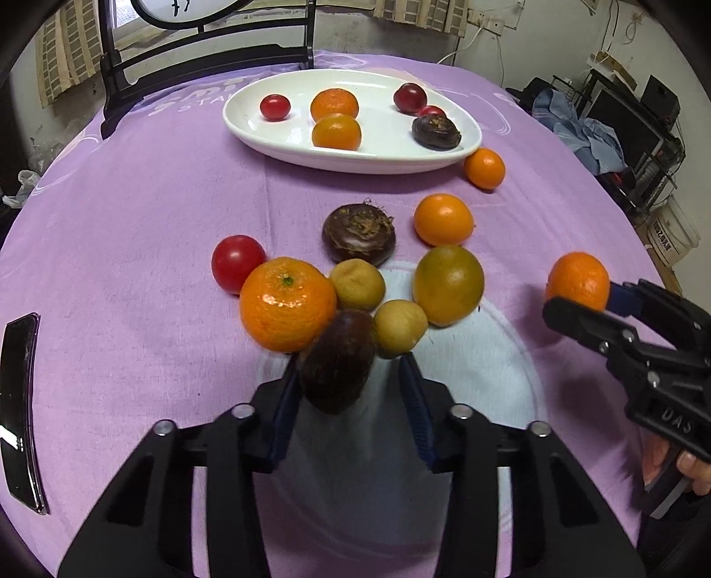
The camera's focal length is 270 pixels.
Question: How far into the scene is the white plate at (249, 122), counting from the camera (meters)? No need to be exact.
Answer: 0.22 meters

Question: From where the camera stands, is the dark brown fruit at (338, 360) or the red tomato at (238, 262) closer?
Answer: the dark brown fruit

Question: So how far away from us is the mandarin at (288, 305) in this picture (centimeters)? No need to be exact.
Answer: 11 centimeters

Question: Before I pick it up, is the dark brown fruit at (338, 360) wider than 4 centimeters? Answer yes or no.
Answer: no

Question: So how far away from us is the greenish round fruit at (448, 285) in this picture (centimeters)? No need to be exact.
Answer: 12 centimeters

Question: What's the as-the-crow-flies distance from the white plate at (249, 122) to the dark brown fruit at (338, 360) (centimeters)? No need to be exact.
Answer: 25 centimeters

